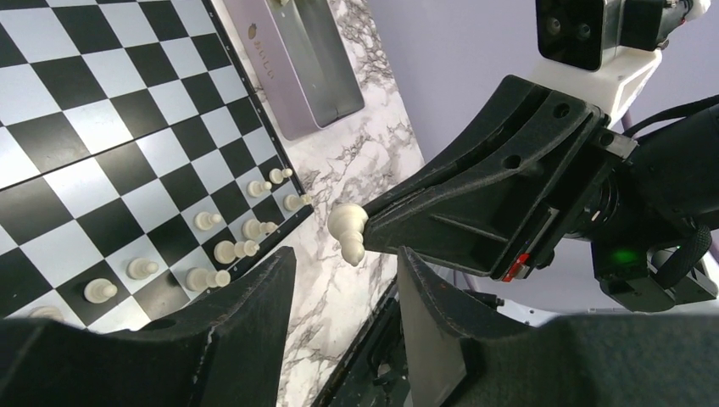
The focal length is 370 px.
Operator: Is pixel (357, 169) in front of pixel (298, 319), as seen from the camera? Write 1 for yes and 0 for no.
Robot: 0
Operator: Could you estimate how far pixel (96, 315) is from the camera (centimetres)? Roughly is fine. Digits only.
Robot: 24
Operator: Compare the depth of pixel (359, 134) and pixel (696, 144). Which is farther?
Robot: pixel (359, 134)
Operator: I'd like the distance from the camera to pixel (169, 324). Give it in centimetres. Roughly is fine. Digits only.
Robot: 7
